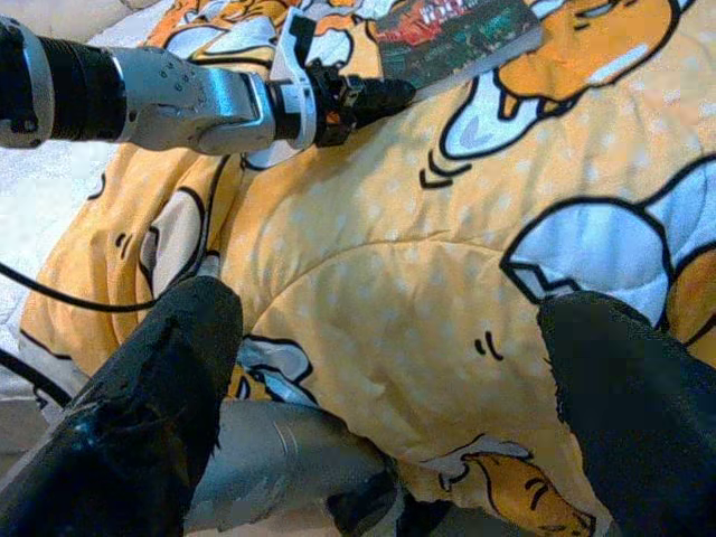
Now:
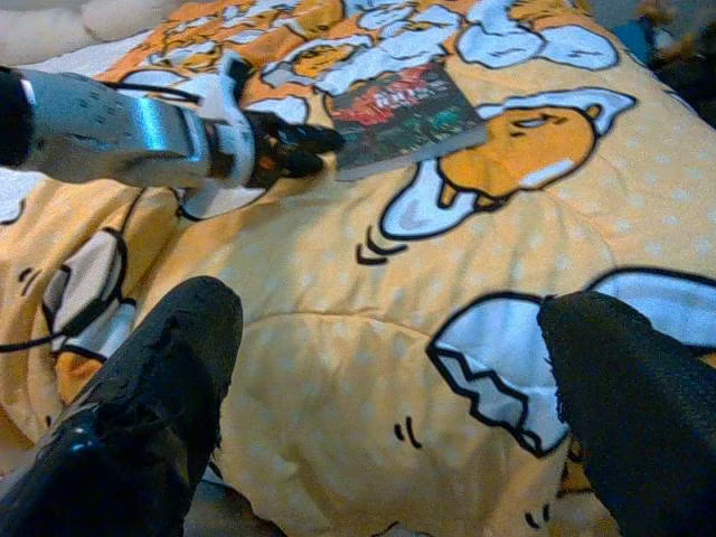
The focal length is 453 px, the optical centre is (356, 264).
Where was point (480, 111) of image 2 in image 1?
[536, 9]
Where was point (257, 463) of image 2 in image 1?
[348, 387]
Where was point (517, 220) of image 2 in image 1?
[587, 121]
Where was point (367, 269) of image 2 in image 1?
[433, 193]
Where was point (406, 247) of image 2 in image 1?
[471, 166]
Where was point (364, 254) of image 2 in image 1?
[428, 178]
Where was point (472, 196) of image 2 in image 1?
[536, 103]
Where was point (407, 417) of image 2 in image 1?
[487, 332]
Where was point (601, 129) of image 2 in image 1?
[681, 3]
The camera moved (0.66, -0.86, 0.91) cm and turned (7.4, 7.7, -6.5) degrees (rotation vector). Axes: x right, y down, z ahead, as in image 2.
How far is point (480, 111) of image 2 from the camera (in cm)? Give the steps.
Match in image 1: (536, 9)
Lens distortion: small
With the camera's turn undone = (536, 9) rotated by (-7.4, -7.7, 6.5) degrees = (482, 106)
Parallax in y = 106 - 111 = -5 px, too small to triangulate
Depth by eye: about 44.5 cm
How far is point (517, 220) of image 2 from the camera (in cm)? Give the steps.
Match in image 1: (587, 121)
Lens distortion: small
With the camera's turn undone = (587, 121) rotated by (-7.4, -7.7, 6.5) degrees = (520, 211)
Parallax in y = 211 - 220 = -9 px, too small to triangulate
Depth by eye: about 33.8 cm
